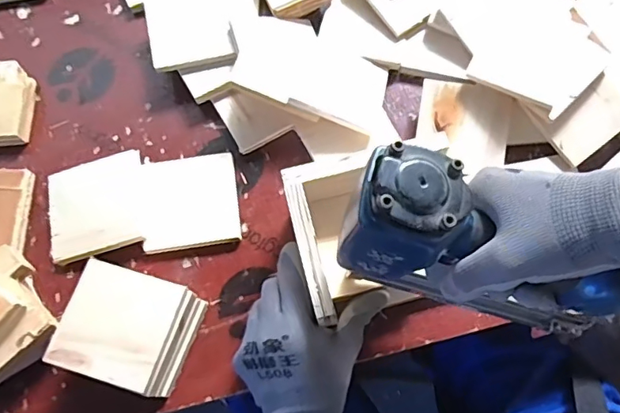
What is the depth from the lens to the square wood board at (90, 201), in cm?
50.2
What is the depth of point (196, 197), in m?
0.513
